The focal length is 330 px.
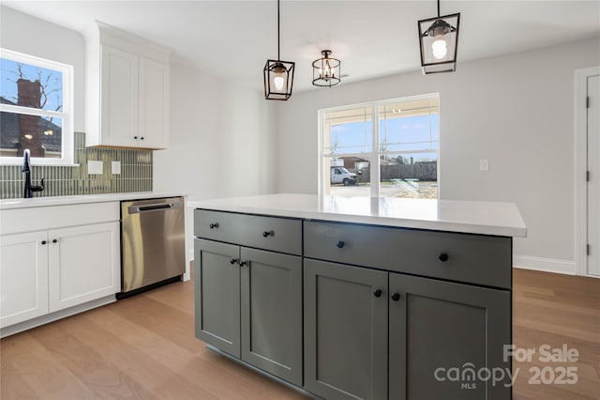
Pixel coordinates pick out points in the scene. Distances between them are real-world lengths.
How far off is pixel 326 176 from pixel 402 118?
4.67 ft

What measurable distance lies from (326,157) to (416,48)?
2096mm

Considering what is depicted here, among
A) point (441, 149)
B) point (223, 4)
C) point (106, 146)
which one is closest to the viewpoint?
point (223, 4)

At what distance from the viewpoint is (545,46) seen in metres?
3.47

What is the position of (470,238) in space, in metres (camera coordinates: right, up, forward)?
(0.57, -0.13, 1.11)

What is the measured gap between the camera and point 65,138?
3.00 metres

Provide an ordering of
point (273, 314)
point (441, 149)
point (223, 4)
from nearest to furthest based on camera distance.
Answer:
point (273, 314) < point (223, 4) < point (441, 149)

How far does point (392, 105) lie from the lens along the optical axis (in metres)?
4.50

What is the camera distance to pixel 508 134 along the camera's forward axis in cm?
371

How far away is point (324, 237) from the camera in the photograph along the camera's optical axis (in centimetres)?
143

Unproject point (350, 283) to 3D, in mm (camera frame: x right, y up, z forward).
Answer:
(209, -346, 1369)

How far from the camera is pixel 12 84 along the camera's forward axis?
2.71 m

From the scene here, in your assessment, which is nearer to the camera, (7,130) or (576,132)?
(7,130)

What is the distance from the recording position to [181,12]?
269 cm

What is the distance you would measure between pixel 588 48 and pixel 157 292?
488 cm

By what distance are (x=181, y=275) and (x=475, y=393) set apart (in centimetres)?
291

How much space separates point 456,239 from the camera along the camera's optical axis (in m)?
1.13

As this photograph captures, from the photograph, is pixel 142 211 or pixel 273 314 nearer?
pixel 273 314

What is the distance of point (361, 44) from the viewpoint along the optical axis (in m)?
3.36

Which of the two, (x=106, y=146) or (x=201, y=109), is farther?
(x=201, y=109)

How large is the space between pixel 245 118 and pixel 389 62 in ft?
7.16

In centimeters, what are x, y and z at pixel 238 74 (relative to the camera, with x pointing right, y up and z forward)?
(-81, 165, 432)

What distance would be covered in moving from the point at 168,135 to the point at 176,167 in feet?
1.67
